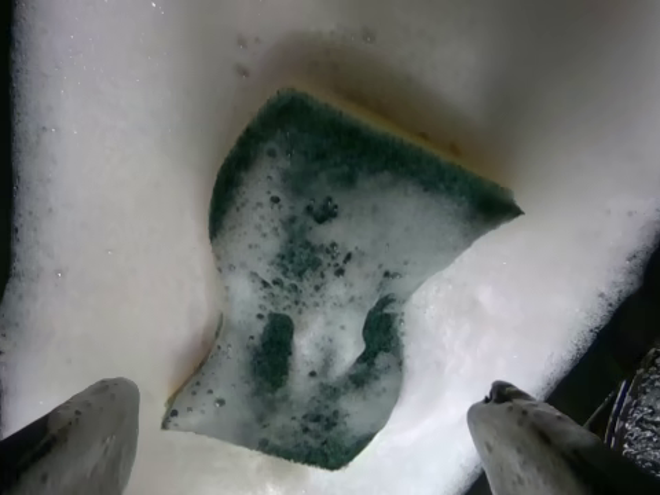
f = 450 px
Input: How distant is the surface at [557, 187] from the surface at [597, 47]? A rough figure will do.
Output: Just about 4 centimetres.
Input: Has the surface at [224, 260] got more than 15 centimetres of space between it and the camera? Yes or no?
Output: no
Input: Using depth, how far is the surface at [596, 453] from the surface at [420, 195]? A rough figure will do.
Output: Approximately 6 centimetres.
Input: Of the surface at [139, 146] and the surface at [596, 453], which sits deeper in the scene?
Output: I'd go with the surface at [139, 146].
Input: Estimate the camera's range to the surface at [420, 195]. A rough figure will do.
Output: 11 centimetres.
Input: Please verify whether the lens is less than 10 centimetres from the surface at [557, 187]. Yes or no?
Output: no
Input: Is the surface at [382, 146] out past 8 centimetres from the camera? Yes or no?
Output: yes
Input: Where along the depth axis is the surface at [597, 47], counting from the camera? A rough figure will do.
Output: 12 centimetres or so.
